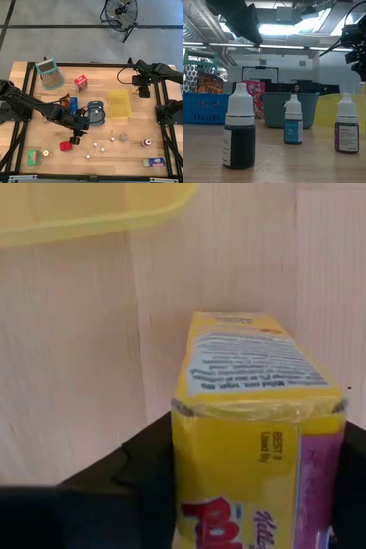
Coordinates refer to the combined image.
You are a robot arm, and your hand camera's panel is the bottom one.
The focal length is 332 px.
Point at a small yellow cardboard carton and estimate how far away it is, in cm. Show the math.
Location: (251, 422)
Endpoints: (172, 430), (344, 430)
Size in pixels = 344 − 172 = 172 px
Actual size ≈ 4.0 cm
Depth = focal length × actual size ÷ size in pixels = 332 × 4.0 ÷ 172 = 7.7 cm
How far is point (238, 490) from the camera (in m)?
0.075
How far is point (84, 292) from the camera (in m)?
0.180
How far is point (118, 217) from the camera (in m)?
0.174
